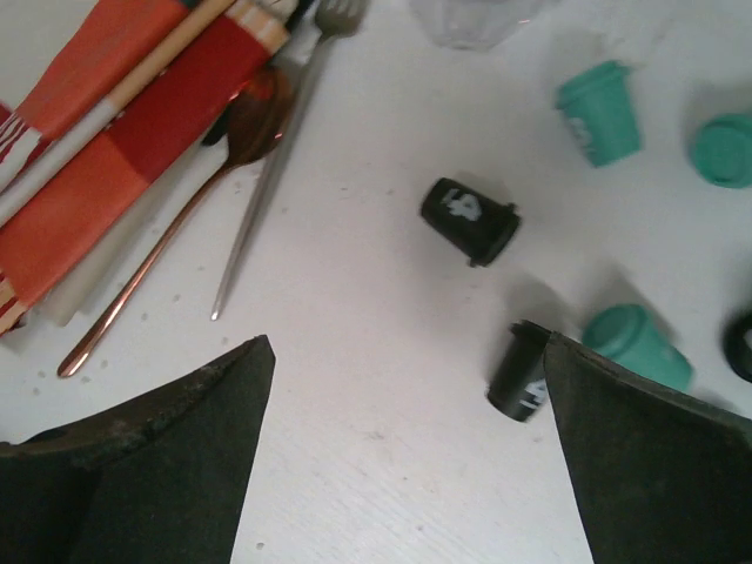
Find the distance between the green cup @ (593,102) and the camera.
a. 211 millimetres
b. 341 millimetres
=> a.
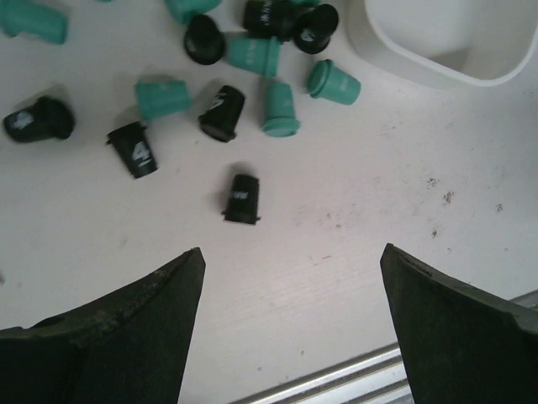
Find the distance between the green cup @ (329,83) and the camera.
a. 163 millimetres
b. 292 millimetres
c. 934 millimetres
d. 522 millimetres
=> b.
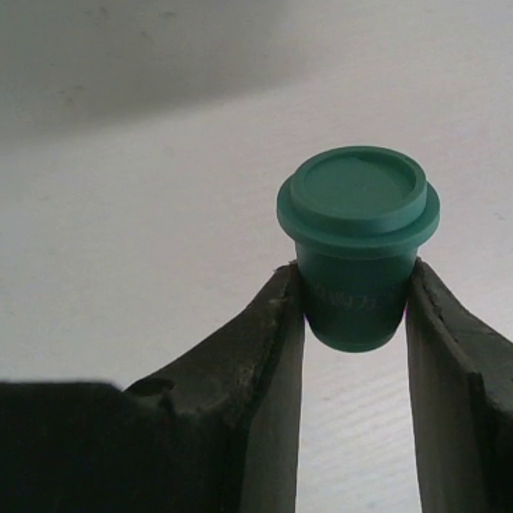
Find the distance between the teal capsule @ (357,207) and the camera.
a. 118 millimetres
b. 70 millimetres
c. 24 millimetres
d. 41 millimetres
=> a.
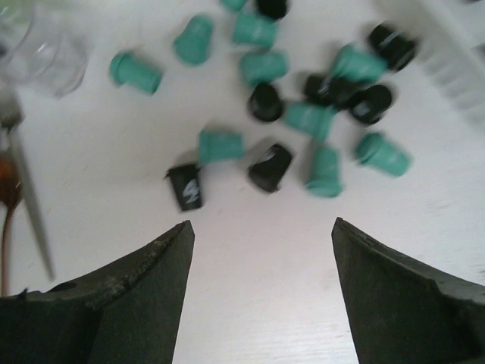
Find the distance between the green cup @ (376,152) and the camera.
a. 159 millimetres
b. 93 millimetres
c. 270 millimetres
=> c.
